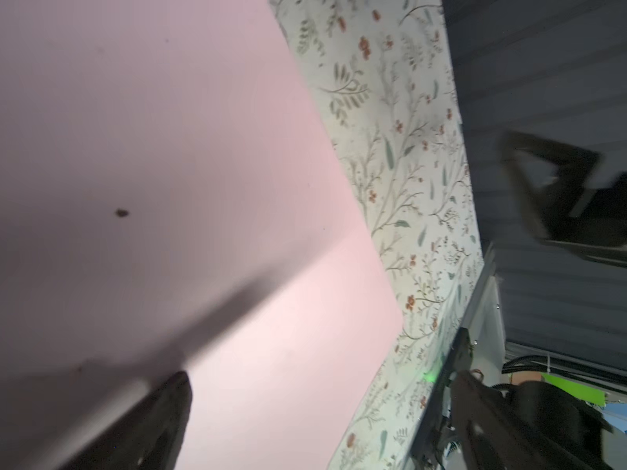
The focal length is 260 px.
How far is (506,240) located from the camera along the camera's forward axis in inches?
20.45

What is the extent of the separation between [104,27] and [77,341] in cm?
9.6

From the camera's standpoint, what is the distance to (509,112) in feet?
1.364

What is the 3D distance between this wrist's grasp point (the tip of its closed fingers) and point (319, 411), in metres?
0.088

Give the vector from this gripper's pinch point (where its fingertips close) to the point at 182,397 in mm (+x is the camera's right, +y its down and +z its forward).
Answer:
(-46, 0, -4)

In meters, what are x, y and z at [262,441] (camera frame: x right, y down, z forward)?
(-0.026, 0.097, 0.133)

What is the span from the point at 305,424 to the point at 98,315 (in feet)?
0.403

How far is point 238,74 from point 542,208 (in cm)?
22.4

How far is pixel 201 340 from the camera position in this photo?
111 mm

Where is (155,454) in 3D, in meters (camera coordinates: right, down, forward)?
(-0.047, 0.062, 0.081)

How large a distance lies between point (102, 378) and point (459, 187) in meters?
0.446

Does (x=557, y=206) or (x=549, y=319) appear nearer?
(x=557, y=206)

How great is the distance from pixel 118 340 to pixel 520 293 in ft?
2.288

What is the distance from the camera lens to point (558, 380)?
57.2 centimetres

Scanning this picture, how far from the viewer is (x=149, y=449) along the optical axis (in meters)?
0.074

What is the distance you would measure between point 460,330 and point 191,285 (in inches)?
17.09

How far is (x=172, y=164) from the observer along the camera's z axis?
0.103m

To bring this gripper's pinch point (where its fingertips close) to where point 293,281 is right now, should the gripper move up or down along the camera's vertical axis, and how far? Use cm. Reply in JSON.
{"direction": "up", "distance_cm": 2.7}

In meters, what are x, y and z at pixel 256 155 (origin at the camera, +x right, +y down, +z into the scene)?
(-0.027, -0.036, 0.129)

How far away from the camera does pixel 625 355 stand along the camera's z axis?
19.03 inches

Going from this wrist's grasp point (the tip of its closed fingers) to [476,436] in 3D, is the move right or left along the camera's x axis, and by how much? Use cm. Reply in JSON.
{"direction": "right", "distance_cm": 4.9}

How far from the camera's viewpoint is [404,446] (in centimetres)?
30.1

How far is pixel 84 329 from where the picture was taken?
0.087 metres

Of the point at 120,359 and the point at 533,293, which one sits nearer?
the point at 120,359

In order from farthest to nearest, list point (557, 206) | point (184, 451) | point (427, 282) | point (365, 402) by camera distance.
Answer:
point (427, 282) → point (365, 402) → point (557, 206) → point (184, 451)

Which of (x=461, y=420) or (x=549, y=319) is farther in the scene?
(x=549, y=319)

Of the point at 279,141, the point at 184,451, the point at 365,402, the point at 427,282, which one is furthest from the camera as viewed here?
the point at 427,282
